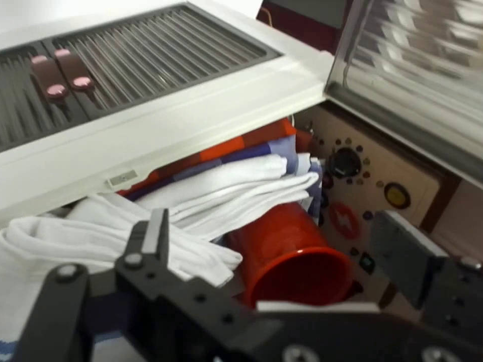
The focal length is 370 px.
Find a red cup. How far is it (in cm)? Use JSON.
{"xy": [296, 270], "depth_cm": 32.5}
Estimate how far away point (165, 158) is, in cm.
27.1
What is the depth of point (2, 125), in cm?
31.1
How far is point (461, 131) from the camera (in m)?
0.250
